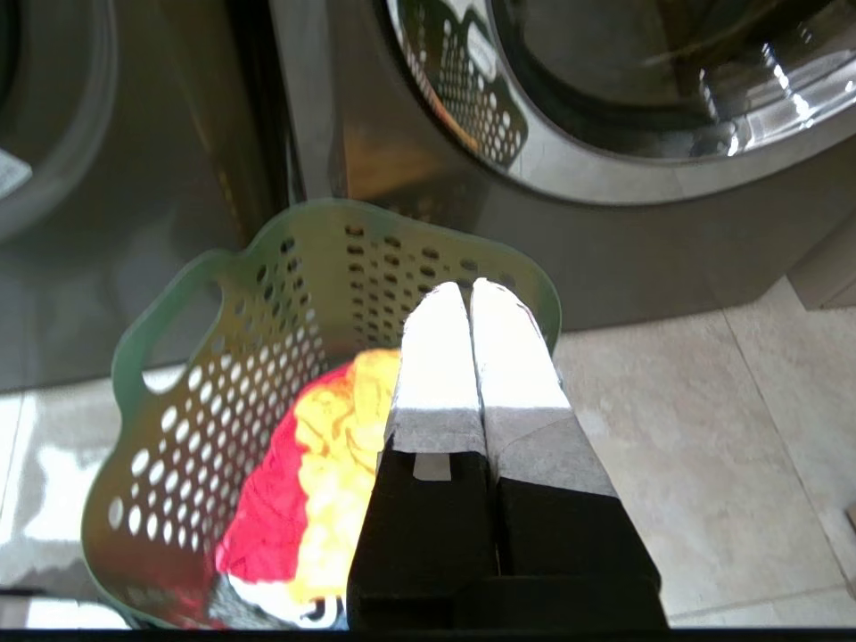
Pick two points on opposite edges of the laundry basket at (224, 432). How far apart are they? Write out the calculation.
Physical size ≈ 39.1 cm
Endpoints: (84, 555), (454, 232)
Size in the image = √((454 - 84)² + (555 - 232)²) = 491 px
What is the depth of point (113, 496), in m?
0.434
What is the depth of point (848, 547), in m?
0.744
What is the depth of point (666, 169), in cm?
54.5
